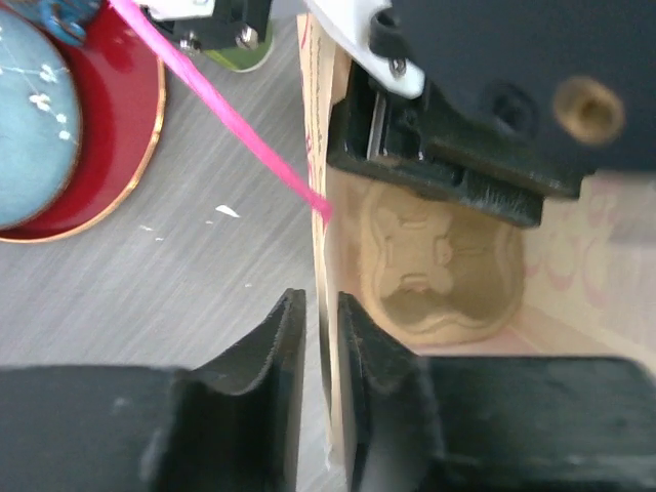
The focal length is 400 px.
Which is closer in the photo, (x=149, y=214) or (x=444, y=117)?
(x=444, y=117)

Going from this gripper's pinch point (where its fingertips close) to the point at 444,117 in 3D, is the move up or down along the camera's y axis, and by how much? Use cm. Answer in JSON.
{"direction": "up", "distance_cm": 5.6}

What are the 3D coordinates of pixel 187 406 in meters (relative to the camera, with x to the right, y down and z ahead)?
(-0.012, 0.013, 0.033)

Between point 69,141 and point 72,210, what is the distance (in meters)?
0.069

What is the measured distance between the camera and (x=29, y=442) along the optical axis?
0.030 metres

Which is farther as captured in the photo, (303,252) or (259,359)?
(303,252)

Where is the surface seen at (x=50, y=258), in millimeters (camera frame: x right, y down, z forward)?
(-292, 11, 418)

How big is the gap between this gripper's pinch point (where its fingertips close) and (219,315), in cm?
28.3

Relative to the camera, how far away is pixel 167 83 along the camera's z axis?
38.7 centimetres

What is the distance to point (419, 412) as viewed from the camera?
0.037 metres

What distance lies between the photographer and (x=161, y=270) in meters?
0.407

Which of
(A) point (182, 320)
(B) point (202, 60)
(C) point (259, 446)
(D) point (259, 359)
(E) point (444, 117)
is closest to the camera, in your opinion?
(C) point (259, 446)

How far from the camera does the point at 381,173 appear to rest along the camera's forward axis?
13.5 cm

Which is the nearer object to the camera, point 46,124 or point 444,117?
point 444,117

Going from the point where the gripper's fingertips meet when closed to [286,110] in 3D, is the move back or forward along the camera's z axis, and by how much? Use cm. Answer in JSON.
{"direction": "forward", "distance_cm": 22.9}

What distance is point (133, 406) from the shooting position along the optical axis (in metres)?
0.032

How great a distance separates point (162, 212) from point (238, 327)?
0.138m

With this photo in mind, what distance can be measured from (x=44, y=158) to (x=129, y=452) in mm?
455

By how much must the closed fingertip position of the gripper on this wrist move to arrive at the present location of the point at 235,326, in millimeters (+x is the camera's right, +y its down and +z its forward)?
(-91, 61, 257)

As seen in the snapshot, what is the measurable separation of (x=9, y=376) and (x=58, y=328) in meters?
0.477

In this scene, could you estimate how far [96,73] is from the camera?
15.25 inches

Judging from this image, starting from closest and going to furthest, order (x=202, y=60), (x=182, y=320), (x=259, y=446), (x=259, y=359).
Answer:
(x=259, y=446) → (x=259, y=359) → (x=202, y=60) → (x=182, y=320)

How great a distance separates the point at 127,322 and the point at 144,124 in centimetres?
20.2

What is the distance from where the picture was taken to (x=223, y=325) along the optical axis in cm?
40.7

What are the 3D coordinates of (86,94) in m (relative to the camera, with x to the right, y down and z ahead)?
(-0.237, -0.150, 0.390)

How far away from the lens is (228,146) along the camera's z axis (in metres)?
0.387

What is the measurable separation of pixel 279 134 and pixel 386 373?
1.112ft
